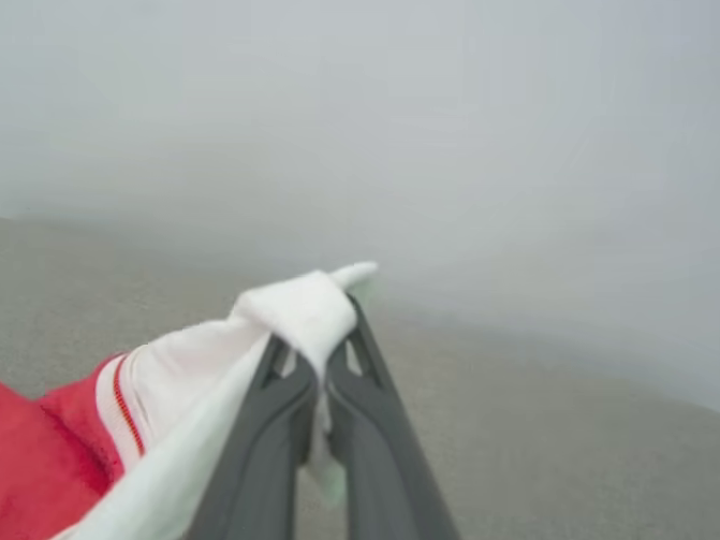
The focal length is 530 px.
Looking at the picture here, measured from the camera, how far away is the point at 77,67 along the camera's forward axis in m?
0.661

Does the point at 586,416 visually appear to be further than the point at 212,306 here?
No

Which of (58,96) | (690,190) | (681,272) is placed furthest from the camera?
(58,96)

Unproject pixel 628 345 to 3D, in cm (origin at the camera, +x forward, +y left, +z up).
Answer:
(63.6, -31.5, -8.9)

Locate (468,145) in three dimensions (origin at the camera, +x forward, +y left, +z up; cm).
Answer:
(56.0, -11.2, 13.1)

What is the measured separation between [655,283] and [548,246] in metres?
0.116

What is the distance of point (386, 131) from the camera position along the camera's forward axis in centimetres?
57.9

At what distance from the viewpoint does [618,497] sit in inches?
14.82

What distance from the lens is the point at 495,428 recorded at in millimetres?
414

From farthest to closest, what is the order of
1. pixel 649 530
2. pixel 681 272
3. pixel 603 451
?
pixel 681 272 → pixel 603 451 → pixel 649 530

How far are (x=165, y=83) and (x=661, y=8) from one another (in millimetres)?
523

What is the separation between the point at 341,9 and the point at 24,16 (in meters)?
0.442

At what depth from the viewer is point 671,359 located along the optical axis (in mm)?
628

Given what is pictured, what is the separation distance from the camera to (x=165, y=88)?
63.7cm

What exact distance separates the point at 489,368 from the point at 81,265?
451 millimetres

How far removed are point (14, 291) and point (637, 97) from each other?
2.105 ft

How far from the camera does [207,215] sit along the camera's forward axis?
736 mm

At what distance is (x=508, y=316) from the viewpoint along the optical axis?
2.198 ft

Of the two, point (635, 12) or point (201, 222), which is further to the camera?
point (201, 222)

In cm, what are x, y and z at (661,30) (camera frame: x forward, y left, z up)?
(45.2, -25.1, 20.0)

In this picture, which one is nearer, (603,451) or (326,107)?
(603,451)

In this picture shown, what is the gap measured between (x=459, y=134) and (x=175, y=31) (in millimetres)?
345

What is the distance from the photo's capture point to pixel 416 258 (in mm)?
664
